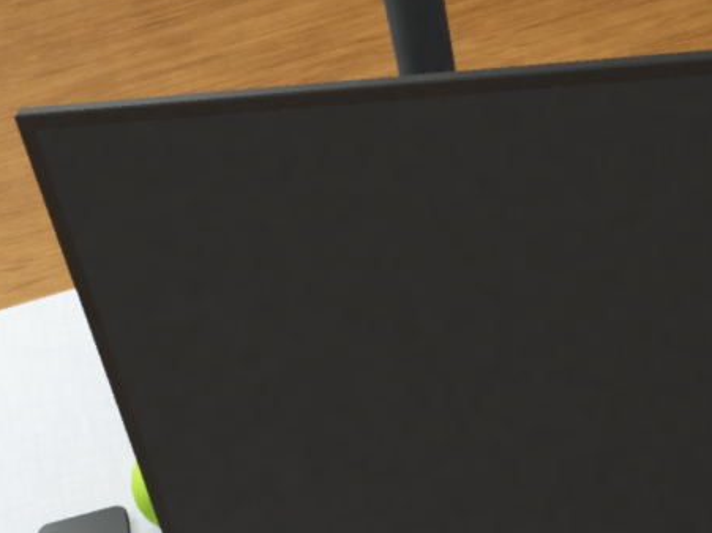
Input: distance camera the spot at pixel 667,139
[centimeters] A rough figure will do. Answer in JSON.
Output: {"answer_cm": 76}
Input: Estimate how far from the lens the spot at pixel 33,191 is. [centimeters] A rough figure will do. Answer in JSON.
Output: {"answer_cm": 274}
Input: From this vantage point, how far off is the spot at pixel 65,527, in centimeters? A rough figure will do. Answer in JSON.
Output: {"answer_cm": 125}
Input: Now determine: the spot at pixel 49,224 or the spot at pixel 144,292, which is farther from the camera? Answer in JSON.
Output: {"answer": "spot at pixel 49,224"}
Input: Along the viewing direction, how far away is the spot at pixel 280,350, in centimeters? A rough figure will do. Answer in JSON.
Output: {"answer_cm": 88}
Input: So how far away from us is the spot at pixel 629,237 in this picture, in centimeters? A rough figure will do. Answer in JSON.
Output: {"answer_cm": 80}
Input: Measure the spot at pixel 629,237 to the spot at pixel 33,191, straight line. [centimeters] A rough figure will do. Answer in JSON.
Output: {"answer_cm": 207}
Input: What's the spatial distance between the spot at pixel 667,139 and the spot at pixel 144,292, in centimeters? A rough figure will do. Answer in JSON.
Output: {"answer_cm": 29}
